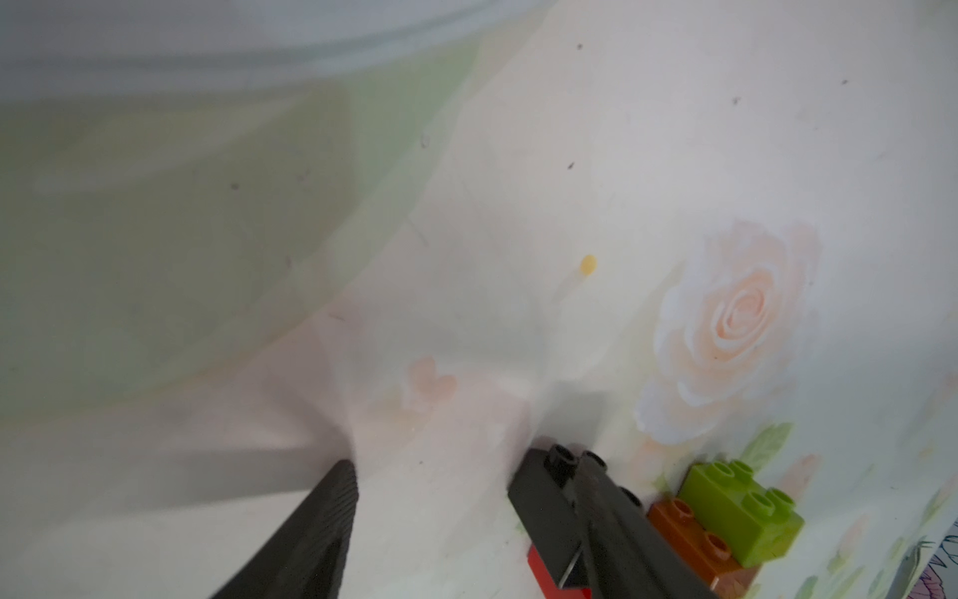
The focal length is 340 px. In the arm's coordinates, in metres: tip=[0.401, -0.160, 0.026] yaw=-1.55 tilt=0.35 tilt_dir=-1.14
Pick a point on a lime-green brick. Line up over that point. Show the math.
Lime-green brick: at (750, 514)
Where the gripper would land: (452, 436)
Error right in the picture ≈ 0.121 m
Error up in the picture ≈ -0.051 m
Picture right, in the arm's axes = (cos(yaw), sin(yaw)) = (cos(-1.55), sin(-1.55)) = (0.021, -1.000)
Picture up, in the arm's axes = (-sin(yaw), cos(yaw)) = (1.000, 0.021)
Move = error right × picture right + error up × picture up = 0.121 × (0.021, -1.000) + (-0.051) × (1.000, 0.021) = (-0.048, -0.122) m
New position = tip + move = (0.401, -0.160) + (-0.048, -0.122) = (0.353, -0.282) m
Distance to move = √((-0.048)² + (-0.122)²) = 0.131 m
Lined up to begin with (within 0.02 m)? 0.131 ≥ 0.02, so no
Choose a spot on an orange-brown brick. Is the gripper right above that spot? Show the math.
Orange-brown brick: at (700, 547)
Where the gripper would land: (452, 436)
Error right in the picture ≈ 0.104 m
Error up in the picture ≈ -0.067 m
Picture right, in the arm's axes = (cos(yaw), sin(yaw)) = (cos(-1.55), sin(-1.55)) = (0.021, -1.000)
Picture up, in the arm's axes = (-sin(yaw), cos(yaw)) = (1.000, 0.021)
Move = error right × picture right + error up × picture up = 0.104 × (0.021, -1.000) + (-0.067) × (1.000, 0.021) = (-0.065, -0.105) m
New position = tip + move = (0.401, -0.160) + (-0.065, -0.105) = (0.336, -0.265) m
Distance to move = √((-0.065)² + (-0.105)²) = 0.123 m
Lined up (within 0.02 m)? 0.123 ≥ 0.02, so no
